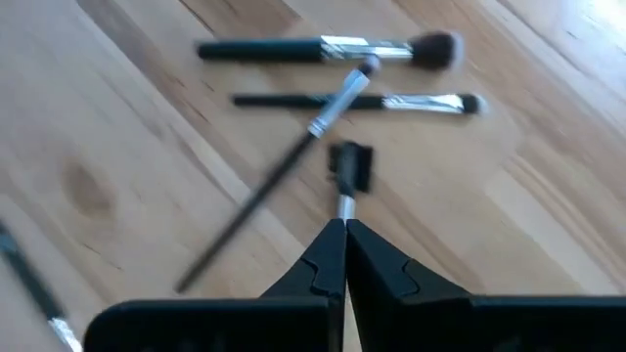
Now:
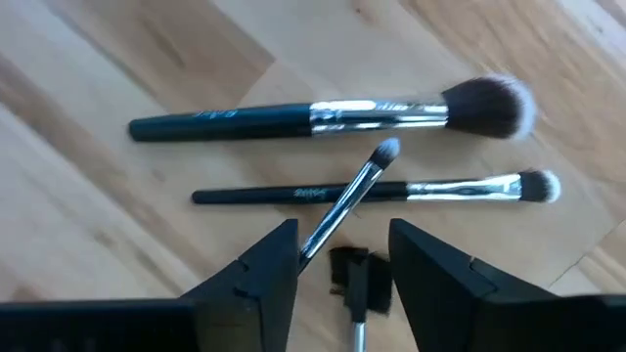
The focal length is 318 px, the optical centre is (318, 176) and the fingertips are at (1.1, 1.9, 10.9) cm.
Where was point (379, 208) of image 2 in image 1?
[365, 116]
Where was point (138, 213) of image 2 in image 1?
[188, 115]
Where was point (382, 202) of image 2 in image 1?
[366, 111]
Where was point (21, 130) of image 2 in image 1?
[111, 48]
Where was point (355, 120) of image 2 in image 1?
[351, 53]
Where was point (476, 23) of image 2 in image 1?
[433, 13]
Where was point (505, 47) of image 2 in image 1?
[448, 24]
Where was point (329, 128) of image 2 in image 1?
[333, 57]
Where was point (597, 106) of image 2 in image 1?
[504, 59]
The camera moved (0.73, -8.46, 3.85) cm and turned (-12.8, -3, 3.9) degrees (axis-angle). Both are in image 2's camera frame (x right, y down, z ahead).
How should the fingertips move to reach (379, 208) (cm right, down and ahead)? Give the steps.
Same point in image 1: (365, 116)
Lens distortion: small
With the camera's turn undone = (365, 116) rotated by (12.8, 3, -3.9) degrees = (379, 33)
Parallax in y = 33 - 208 = -175 px
Pixels from centre = 33 - 176 = -143 px
Depth = (focal length * move down - pixels from centre * move ahead) / parallax = (318 * (-8.46) - (-143) * 3.85) / (-175) = (-2690.28 - (-550.55)) / (-175) = -2139.73 / (-175) = 12.2 cm
Right of the camera = (x - centre x) * depth / focal length = (379 - 318) * 12.2 / 318 = 2.3 cm
Down from the camera = (y - centre y) * depth / focal length = (208 - 176) * 12.2 / 318 = 1.2 cm
Offset = (right, down, depth) - fingertips = (2.3, 1.2, 12.2) - (1.1, 1.9, 10.9) = (1.2, -0.7, 1.3) cm
Is that point where the fingertips would close? maybe
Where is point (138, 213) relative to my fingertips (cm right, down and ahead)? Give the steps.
Same point in image 1: (188, 115)
Lens distortion: small
With the camera's turn undone = (188, 115) rotated by (12.8, 3, -3.9) degrees = (193, 48)
Parallax in y = 48 - 213 = -165 px
Pixels from centre = 48 - 176 = -128 px
Depth = (focal length * move down - pixels from centre * move ahead) / parallax = (318 * (-8.46) - (-128) * 3.85) / (-165) = (-2690.28 - (-492.8)) / (-165) = -2197.48 / (-165) = 13.3 cm
Right of the camera = (x - centre x) * depth / focal length = (138 - 318) * 13.3 / 318 = -7.5 cm
Down from the camera = (y - centre y) * depth / focal length = (213 - 176) * 13.3 / 318 = 1.5 cm
Offset = (right, down, depth) - fingertips = (-7.5, 1.5, 13.3) - (1.1, 1.9, 10.9) = (-8.6, -0.4, 2.4) cm
Is that point where the fingertips would close? no
